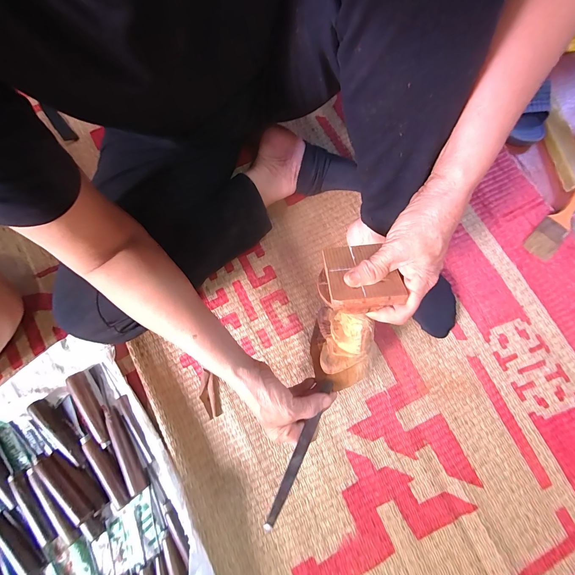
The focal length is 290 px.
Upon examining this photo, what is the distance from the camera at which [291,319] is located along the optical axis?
0.459 m

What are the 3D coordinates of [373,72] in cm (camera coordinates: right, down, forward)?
(5.9, -14.7, 19.7)

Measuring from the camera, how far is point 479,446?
41.5 cm

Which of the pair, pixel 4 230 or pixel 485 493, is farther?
pixel 4 230

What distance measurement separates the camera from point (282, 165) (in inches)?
17.80

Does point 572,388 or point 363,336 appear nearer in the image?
point 363,336

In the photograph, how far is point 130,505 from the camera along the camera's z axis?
39.7 cm

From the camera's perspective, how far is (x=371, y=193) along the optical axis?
328 mm

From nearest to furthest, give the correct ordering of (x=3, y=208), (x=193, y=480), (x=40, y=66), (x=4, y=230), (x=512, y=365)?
(x=40, y=66) → (x=3, y=208) → (x=193, y=480) → (x=512, y=365) → (x=4, y=230)

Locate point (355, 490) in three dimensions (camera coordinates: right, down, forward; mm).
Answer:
(96, 287, 406)

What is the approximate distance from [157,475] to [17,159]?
411mm

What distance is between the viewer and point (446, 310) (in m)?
0.444

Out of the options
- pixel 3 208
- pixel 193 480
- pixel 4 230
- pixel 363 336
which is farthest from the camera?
pixel 4 230

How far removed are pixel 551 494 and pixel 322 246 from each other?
1.572ft

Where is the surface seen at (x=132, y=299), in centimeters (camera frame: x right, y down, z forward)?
(-16.8, 1.3, 31.1)

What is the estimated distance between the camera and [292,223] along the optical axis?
491 mm

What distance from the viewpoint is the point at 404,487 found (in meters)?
0.406

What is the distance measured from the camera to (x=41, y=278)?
0.474m

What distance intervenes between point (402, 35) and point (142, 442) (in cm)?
51.9

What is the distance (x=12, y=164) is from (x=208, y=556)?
1.492ft

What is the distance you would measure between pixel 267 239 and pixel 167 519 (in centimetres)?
42.1

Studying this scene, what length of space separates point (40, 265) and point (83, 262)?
287 mm

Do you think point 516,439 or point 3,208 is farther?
point 516,439
